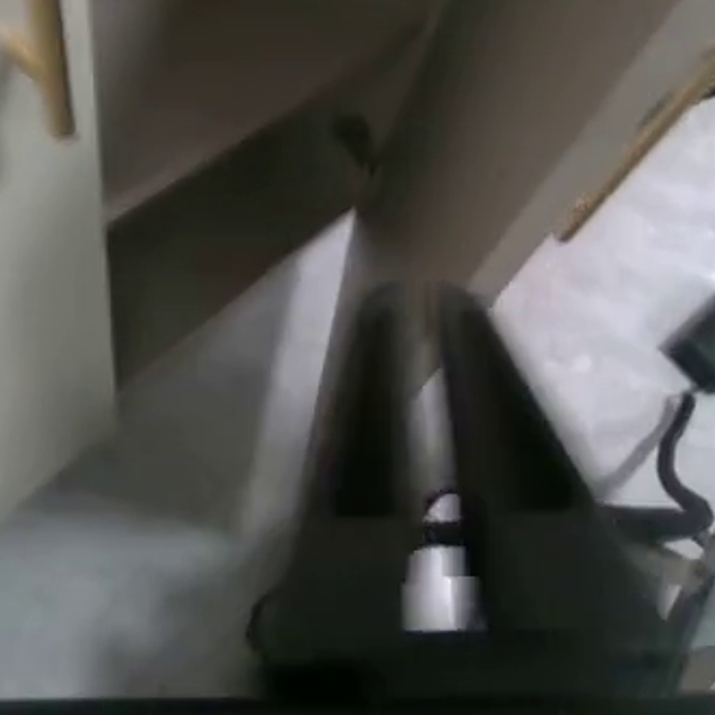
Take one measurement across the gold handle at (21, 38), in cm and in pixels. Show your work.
Physical size ≈ 2.2 cm
Edges: (0, 41), (60, 34)
Size in the image = √((60 - 0)² + (41 - 34)²) = 60 px
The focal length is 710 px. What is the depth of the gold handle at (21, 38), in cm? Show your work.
Depth = focal length × physical size / size in the image = 710 × 2.2 / 60 = 26.0 cm
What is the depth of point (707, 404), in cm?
101.6
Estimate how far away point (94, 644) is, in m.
0.689
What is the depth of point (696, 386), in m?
1.042
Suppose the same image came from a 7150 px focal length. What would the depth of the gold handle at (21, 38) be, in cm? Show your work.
Depth = focal length × physical size / size in the image = 7150 × 2.2 / 60 = 262.2 cm
